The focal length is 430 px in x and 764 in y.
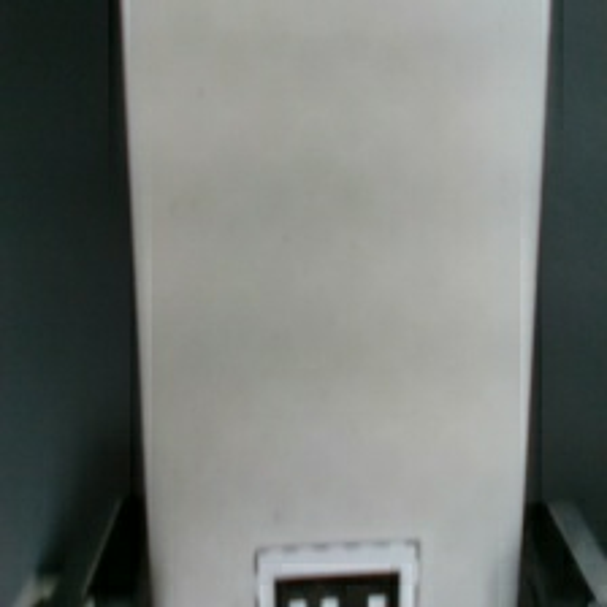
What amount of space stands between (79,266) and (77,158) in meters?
0.016

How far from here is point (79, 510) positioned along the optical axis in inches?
4.91

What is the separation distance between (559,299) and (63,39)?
143 millimetres

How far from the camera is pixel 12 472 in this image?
12.3cm

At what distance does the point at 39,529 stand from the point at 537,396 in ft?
0.486

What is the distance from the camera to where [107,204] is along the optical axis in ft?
0.381

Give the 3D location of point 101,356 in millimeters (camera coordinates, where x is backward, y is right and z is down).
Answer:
(-121, -58, 9)

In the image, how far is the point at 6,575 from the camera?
4.97 inches

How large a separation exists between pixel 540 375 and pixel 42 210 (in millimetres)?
143

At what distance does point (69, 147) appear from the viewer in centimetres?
11.4

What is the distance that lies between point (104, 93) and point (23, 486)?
6.8 centimetres

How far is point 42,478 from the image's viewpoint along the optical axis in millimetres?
123

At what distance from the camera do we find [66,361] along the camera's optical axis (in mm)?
120

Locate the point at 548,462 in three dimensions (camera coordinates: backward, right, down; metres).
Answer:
(-0.130, 0.073, 0.028)

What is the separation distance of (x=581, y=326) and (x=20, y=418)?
16.3 cm

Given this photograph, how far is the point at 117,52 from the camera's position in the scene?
11.2 cm

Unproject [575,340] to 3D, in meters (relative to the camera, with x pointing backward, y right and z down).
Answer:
(-0.127, 0.079, 0.007)

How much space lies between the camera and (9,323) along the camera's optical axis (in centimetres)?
11.9
